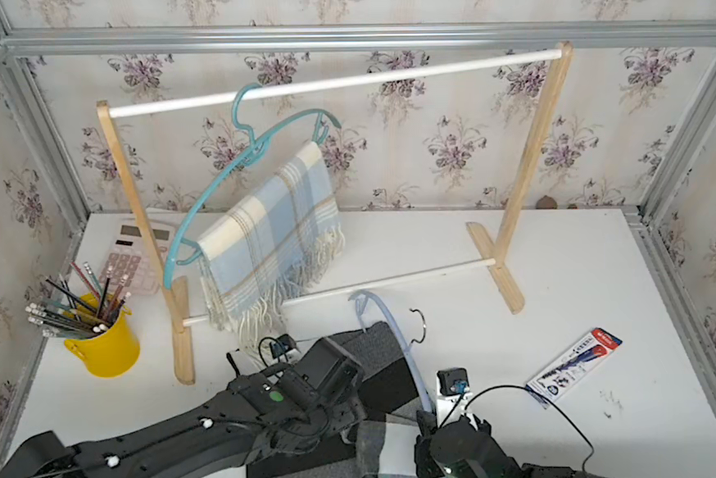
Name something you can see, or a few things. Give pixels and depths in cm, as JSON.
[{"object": "blue cream plaid scarf", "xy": [278, 249], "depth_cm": 91.5}, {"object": "wooden clothes rack", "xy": [500, 263], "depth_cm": 112.9}, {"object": "yellow pen cup", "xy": [112, 352], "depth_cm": 92.6}, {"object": "red white blister package", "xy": [598, 344], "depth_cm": 101.0}]
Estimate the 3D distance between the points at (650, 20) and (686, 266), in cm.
48.0
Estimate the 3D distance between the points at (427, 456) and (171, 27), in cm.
77.3
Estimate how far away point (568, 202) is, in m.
1.271
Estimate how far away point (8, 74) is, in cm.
98.2
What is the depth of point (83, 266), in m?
1.151
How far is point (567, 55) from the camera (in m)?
0.786
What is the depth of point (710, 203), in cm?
109.3
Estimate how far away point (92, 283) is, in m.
0.947
